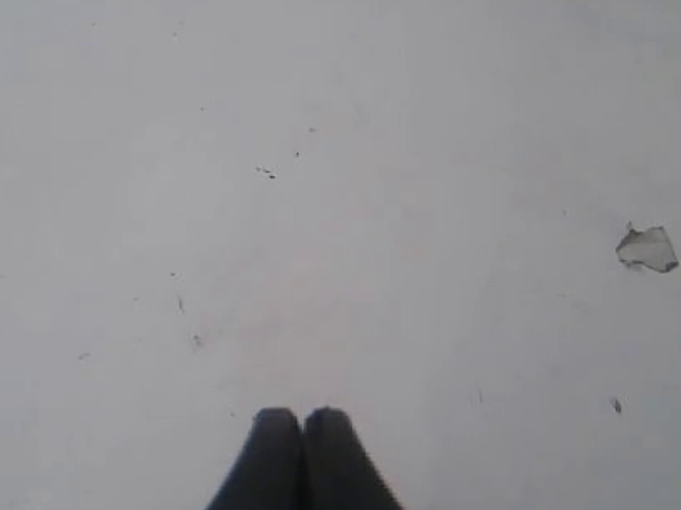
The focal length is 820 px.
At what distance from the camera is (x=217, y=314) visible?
27.8 cm

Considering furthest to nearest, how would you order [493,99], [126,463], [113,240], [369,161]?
[493,99] > [369,161] > [113,240] > [126,463]

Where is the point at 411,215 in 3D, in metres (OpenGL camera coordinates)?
(0.027, 0.015, -0.314)

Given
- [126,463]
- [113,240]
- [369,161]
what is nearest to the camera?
[126,463]

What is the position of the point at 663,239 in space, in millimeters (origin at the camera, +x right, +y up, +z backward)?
(118, 6, -314)

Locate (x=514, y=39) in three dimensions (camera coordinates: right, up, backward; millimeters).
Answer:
(80, 100, -389)

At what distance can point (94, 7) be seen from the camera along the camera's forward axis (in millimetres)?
388

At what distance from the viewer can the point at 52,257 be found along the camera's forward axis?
0.947 ft

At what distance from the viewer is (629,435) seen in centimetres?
25.9

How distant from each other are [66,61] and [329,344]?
0.187m

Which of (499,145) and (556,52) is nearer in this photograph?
(499,145)

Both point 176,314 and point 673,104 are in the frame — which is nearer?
point 176,314

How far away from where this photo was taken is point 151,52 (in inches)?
14.50

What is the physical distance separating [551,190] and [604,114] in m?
0.055

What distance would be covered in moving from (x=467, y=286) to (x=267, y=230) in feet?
0.245

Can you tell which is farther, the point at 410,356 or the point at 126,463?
the point at 410,356

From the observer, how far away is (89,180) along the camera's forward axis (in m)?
0.314

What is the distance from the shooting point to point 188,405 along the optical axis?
254mm

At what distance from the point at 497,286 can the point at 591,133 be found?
0.096 meters

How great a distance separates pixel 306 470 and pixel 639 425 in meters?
0.194

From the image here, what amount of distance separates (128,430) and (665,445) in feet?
0.532

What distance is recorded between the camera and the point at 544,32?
1.291 feet

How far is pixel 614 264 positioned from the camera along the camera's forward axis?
0.304 m
